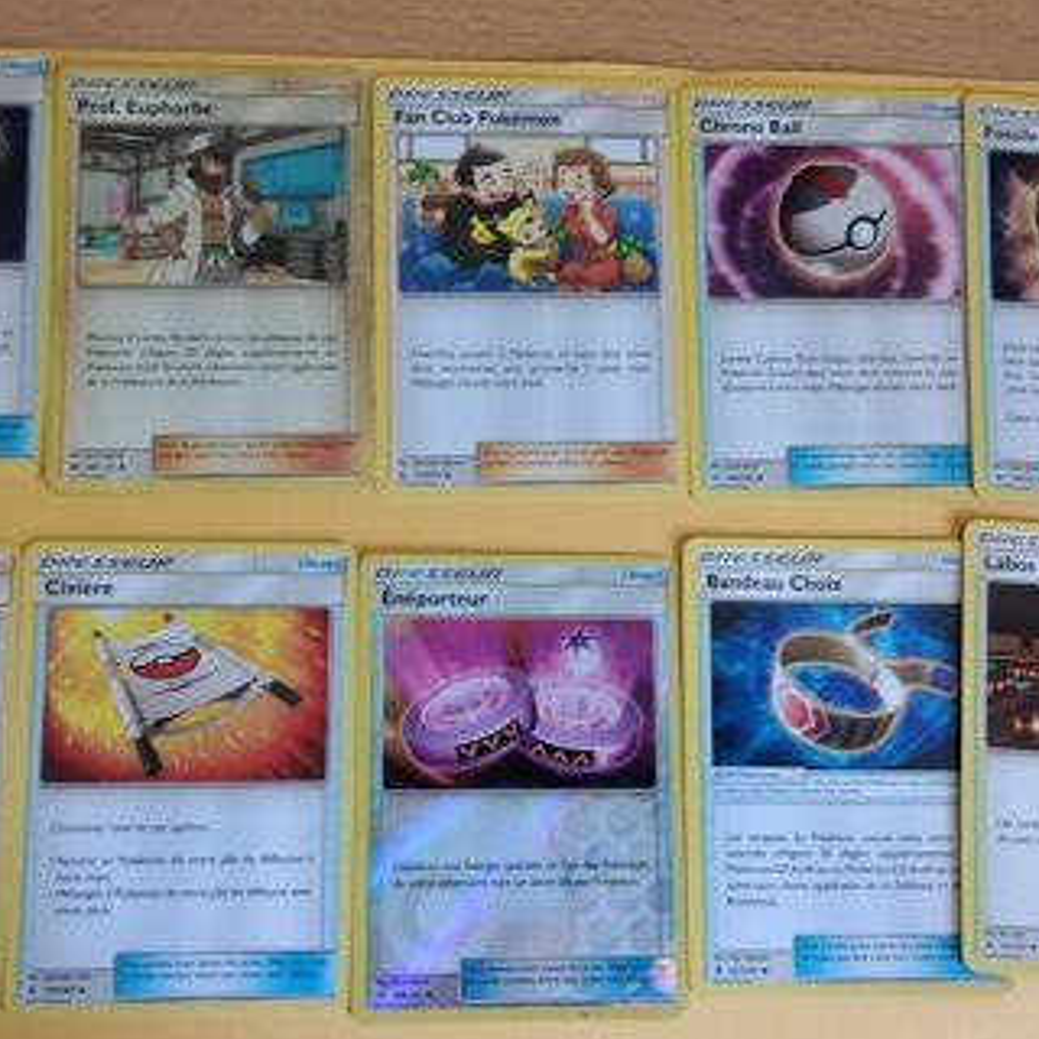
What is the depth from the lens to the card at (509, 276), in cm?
23.9
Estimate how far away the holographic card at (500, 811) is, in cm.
22.6
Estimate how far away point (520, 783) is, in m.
0.226
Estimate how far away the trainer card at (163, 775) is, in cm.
22.2
